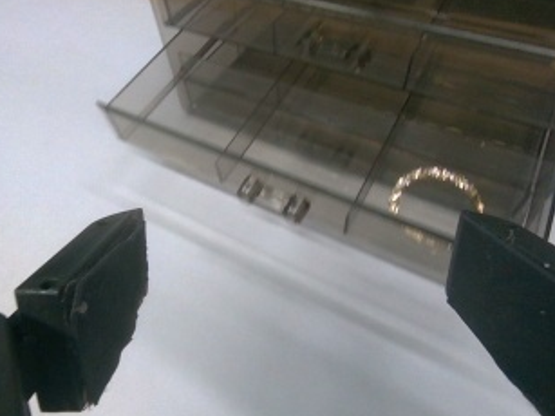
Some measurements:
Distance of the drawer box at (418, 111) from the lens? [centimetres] Approximately 19.8 cm.
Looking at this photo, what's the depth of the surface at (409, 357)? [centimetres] Approximately 19.1 cm.
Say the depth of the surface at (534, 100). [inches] Approximately 6.6 in.
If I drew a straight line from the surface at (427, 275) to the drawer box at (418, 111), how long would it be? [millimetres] Approximately 86 mm.
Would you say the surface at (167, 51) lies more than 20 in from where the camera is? No.
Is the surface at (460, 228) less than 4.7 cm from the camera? No.
